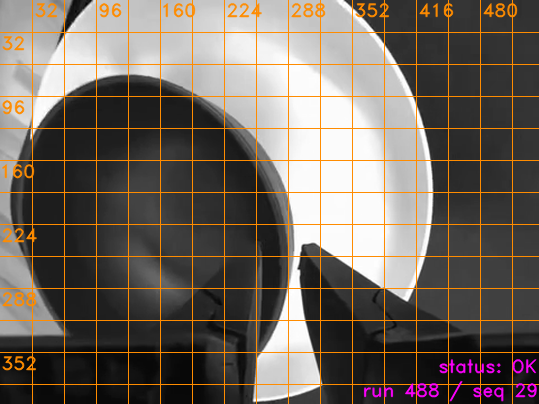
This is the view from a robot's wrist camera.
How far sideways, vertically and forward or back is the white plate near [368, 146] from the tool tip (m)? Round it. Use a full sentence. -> The gripper-frame move from the fingertips to the white plate near [368, 146] is 0.05 metres right, 0.01 metres up and 0.10 metres forward.
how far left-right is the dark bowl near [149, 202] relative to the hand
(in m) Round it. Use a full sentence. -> Taken left-right from the claw, the dark bowl near [149, 202] is located 0.07 metres left.
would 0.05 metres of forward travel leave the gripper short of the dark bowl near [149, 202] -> Yes
